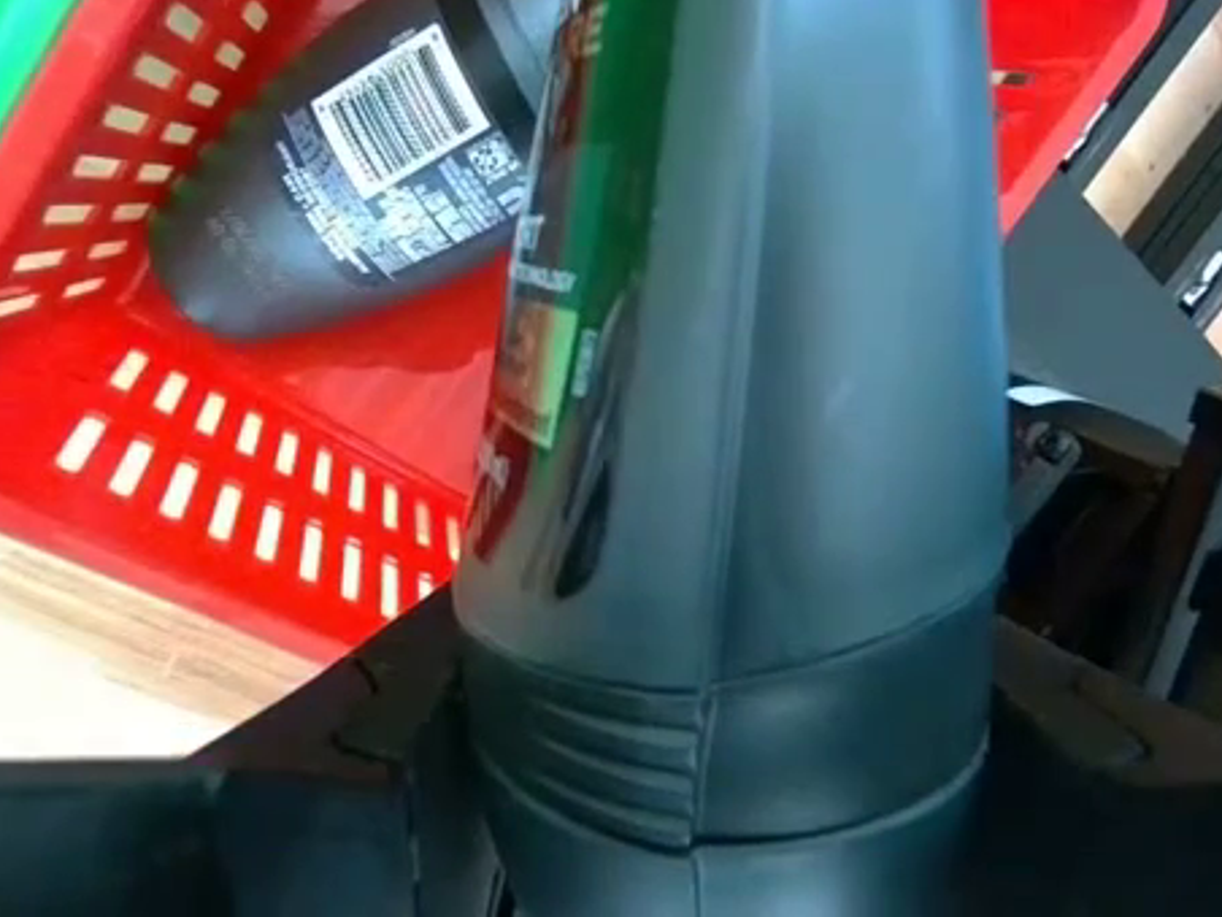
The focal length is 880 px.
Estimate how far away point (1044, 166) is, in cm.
13.3
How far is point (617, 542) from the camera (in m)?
0.061
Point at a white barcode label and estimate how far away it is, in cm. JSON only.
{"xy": [401, 109], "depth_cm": 12.1}
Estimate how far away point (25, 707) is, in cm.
17.2
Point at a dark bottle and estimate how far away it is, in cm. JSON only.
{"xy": [352, 196], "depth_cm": 12.8}
